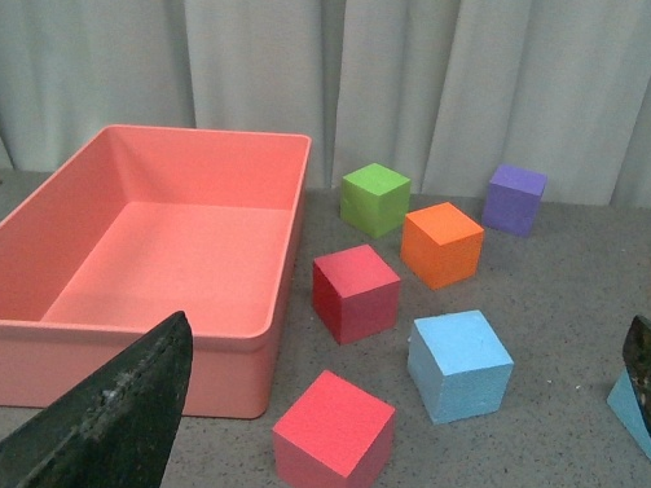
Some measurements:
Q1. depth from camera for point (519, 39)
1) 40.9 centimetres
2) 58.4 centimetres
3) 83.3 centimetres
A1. 2) 58.4 centimetres

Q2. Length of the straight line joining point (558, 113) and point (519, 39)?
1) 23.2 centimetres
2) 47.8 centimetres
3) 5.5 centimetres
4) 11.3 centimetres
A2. 4) 11.3 centimetres

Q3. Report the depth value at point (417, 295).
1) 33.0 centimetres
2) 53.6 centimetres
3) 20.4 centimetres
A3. 2) 53.6 centimetres

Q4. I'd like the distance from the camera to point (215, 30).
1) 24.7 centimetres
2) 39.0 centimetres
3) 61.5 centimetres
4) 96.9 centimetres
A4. 3) 61.5 centimetres

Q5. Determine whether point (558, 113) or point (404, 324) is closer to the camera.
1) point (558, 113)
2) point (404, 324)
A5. 2) point (404, 324)

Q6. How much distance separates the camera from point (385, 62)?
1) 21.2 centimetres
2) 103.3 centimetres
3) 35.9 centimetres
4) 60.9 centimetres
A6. 4) 60.9 centimetres

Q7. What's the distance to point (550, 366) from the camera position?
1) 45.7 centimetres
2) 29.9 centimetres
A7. 1) 45.7 centimetres

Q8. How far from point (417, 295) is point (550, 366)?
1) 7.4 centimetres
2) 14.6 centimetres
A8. 2) 14.6 centimetres

